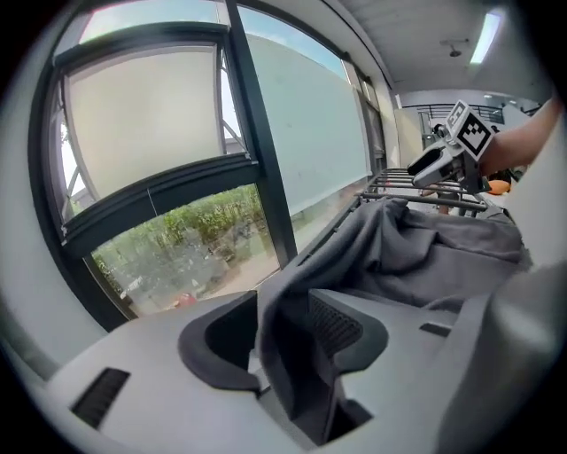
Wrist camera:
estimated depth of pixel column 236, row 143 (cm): 53
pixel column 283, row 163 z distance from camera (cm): 74
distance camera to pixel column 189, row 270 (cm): 56
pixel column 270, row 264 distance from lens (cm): 81
